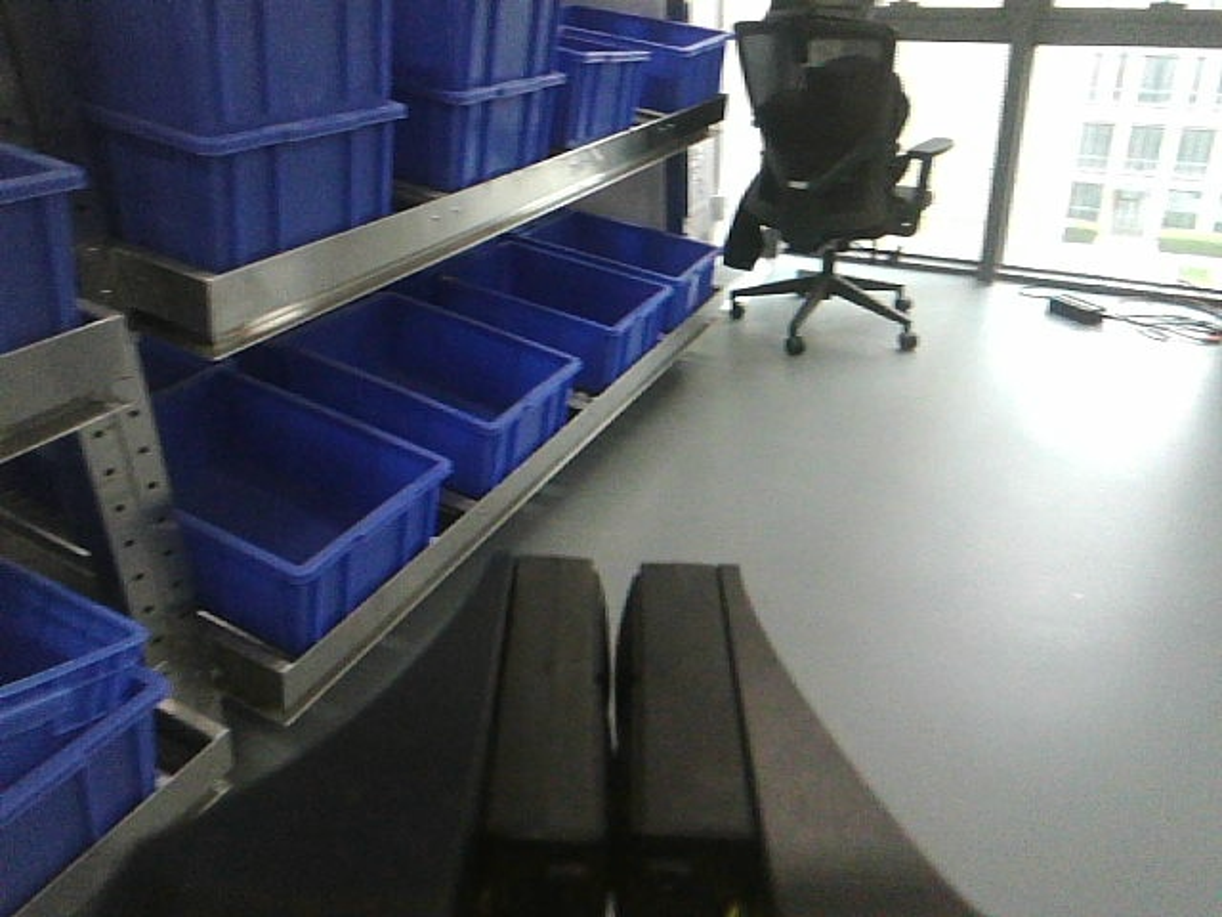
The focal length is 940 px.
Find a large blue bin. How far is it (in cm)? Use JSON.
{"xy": [188, 65], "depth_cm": 99.3}
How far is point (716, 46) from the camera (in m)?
2.462
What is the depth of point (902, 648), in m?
1.629
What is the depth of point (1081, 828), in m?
1.279
